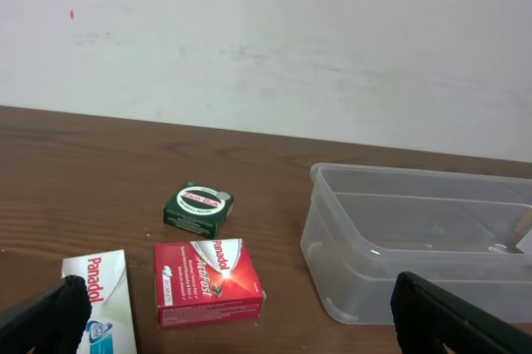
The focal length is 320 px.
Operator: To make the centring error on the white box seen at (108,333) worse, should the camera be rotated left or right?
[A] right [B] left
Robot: [A]
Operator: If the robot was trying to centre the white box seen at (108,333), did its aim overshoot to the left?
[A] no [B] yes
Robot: [A]
